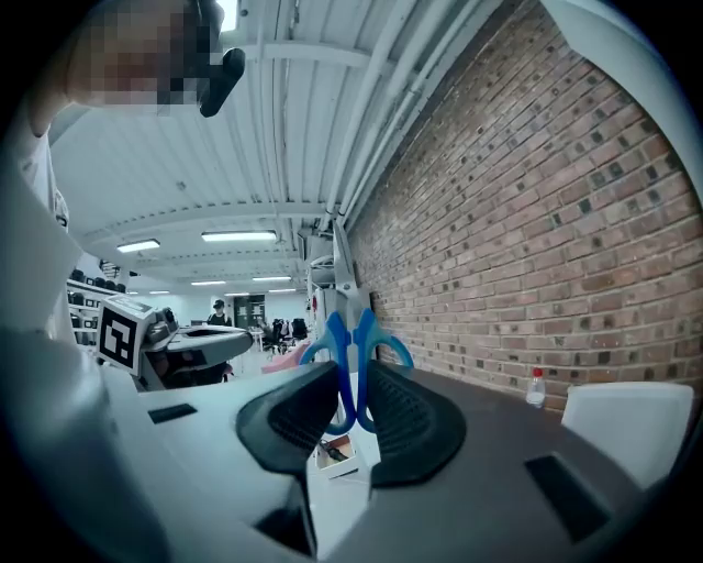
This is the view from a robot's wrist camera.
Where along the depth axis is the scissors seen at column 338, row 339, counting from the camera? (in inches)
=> 4 in
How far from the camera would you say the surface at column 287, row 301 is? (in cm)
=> 466 cm
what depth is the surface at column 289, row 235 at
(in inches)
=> 126 in
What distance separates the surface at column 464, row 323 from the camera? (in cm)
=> 75 cm
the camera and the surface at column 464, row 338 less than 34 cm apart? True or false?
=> False
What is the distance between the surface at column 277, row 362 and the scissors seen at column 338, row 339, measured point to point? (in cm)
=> 250 cm
